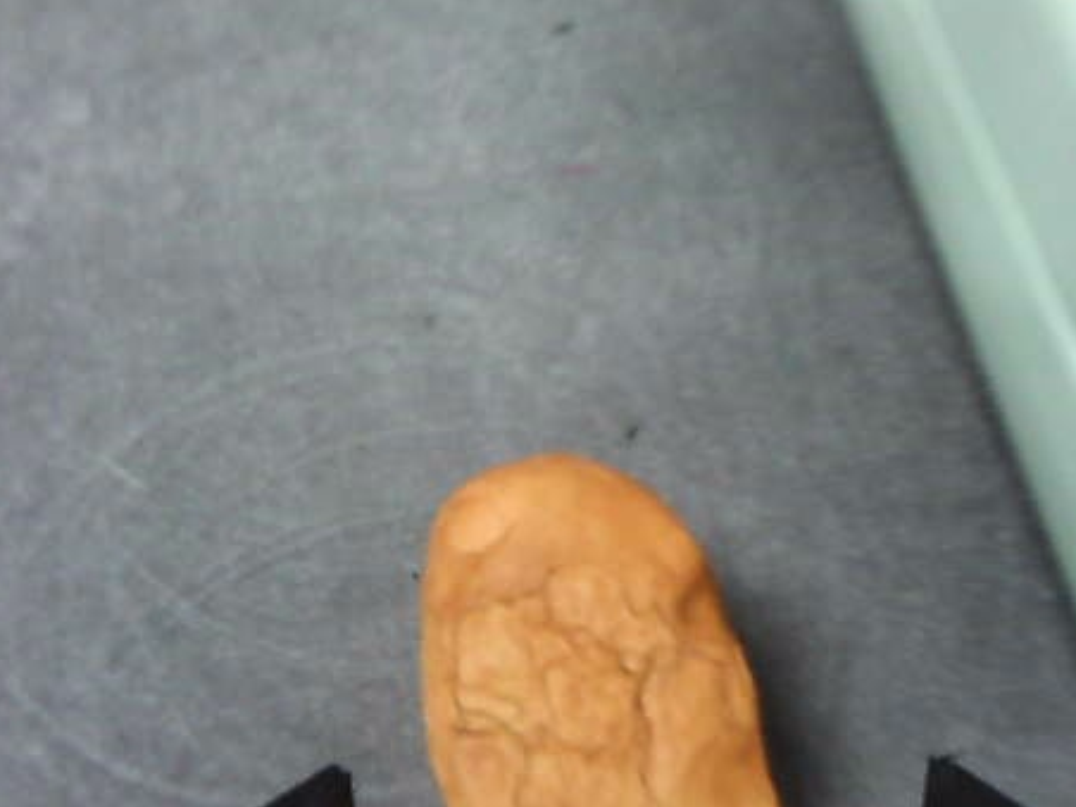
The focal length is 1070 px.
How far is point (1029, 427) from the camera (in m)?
0.18
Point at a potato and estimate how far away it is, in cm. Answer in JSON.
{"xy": [601, 746], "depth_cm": 15.1}
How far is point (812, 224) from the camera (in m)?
0.24
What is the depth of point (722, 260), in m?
0.24
